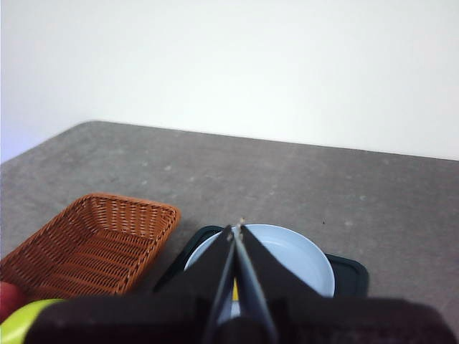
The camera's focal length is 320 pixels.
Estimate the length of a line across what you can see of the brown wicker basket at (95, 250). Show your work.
Physical size ~ 21.5 cm
Opposite edges: (15, 249), (165, 240)
Apparent size = sqrt((165 - 15)**2 + (249 - 240)**2) = 150 px
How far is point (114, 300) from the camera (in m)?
0.057
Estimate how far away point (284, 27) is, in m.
0.686
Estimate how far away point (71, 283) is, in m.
0.475
